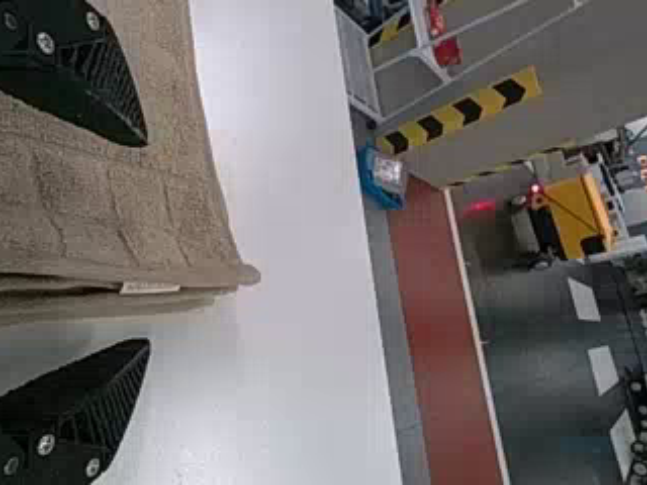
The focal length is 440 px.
**Question:** Is the point at 461,23 in front of the point at 579,380, as seen from the camera? Write 1 for yes and 0 for no.
**Answer:** 1

**Question:** Find the towel and give the pixel. If it isn't there, say 'absent'.
**Answer:** 83,190

